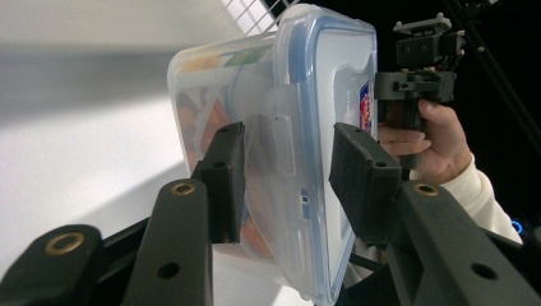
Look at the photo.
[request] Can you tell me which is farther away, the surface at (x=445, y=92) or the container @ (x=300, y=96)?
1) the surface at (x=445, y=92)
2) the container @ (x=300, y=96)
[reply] 1
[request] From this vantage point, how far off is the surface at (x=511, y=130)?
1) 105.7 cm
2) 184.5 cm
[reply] 1
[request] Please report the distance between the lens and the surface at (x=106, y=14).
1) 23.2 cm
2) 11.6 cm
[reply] 1
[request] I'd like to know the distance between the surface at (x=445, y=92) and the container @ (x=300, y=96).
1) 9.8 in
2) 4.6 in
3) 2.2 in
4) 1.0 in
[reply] 1
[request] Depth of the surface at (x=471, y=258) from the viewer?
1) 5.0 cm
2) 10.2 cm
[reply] 1
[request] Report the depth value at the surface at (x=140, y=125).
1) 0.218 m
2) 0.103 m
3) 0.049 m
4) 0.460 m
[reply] 1
